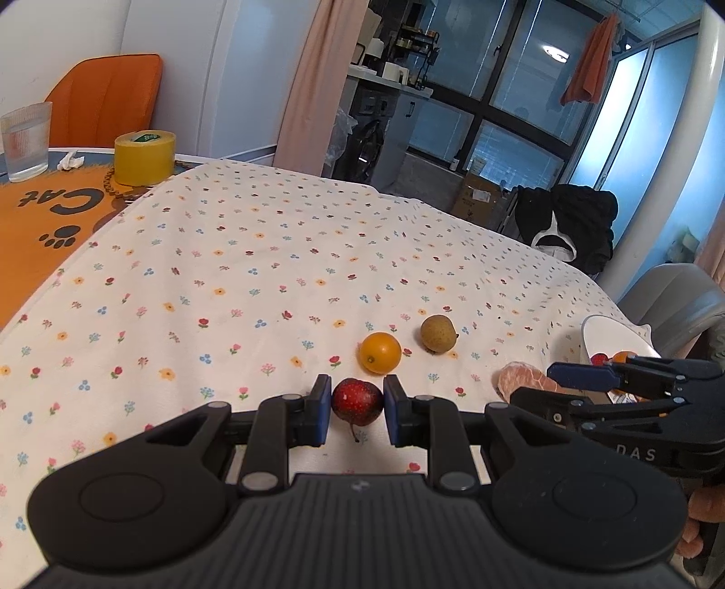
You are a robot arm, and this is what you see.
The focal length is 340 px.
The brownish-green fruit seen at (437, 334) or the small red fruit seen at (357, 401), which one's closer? Looks like the small red fruit.
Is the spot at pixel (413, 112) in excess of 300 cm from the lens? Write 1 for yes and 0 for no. 0
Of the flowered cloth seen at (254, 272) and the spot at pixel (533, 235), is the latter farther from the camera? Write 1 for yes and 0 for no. 1
